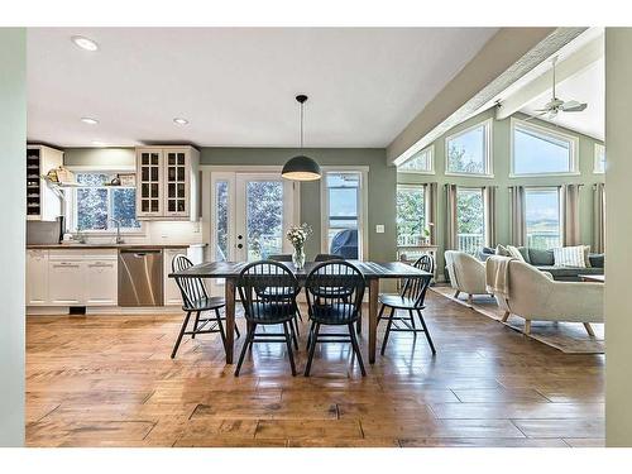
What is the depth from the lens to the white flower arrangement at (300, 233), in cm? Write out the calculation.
Opposite edges: (307, 223), (290, 243)
Actual size parallel to the image plane ≈ 25.9 cm
Size in the image = √((307 - 290)² + (243 - 223)²) = 26 px
Focal length ≈ 340 px
Distance from the camera = focal length · actual size / size in the image = 340 · 25.9 / 26 = 338.7 cm
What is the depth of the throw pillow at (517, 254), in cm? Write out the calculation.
Opposite edges: (507, 245), (526, 262)
Actual size parallel to the image plane ≈ 46.0 cm
Size in the image = √((526 - 507)² + (262 - 245)²) = 25 px
Distance from the camera = focal length · actual size / size in the image = 340 · 46.0 / 25 = 625.6 cm
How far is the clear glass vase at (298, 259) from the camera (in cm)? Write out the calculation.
Opposite edges: (298, 246), (298, 270)
Actual size parallel to the image plane ≈ 23.1 cm
Size in the image = 270 - 246 = 24 px
Distance from the camera = focal length · actual size / size in the image = 340 · 23.1 / 24 = 327.3 cm
